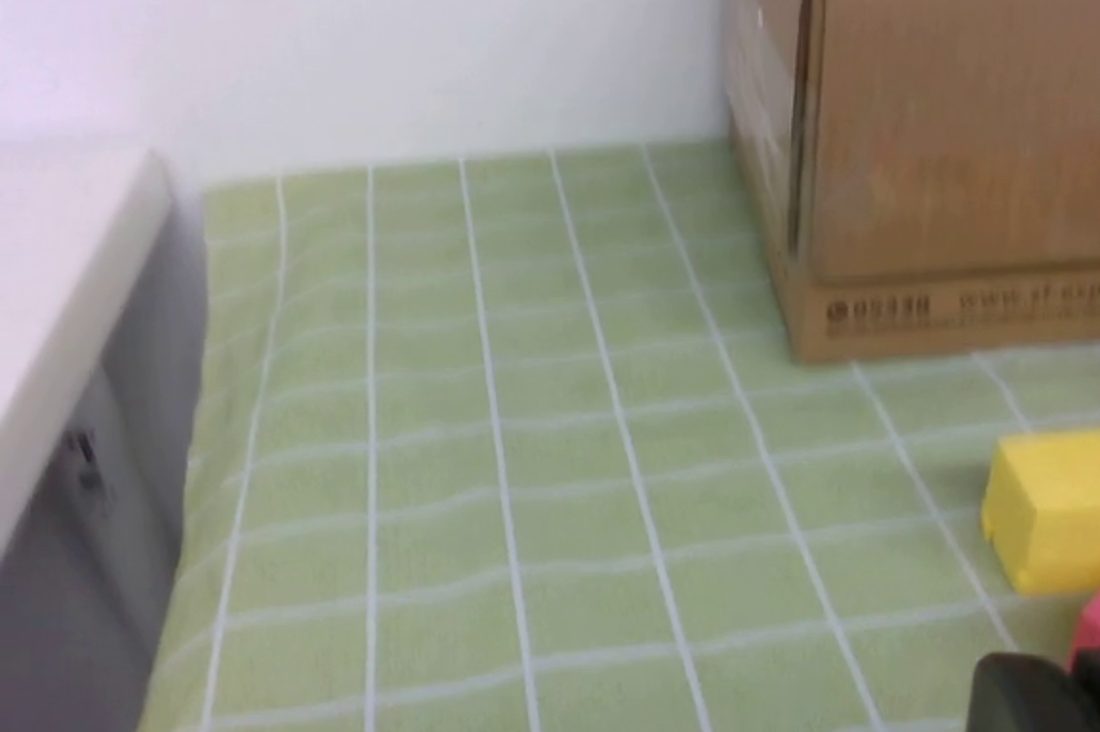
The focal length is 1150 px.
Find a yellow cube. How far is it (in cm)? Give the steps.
Location: (1064, 502)
Endpoints: (1059, 433), (1073, 589)
Apparent span = √((1073 - 1059)² + (589 - 433)²) = 157 px
True span ≈ 5.0 cm
Depth = focal length × true span / apparent span = 1150 × 5.0 / 157 = 36.6 cm
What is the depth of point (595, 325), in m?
0.507
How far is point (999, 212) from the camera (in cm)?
42.4
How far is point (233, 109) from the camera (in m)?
0.616
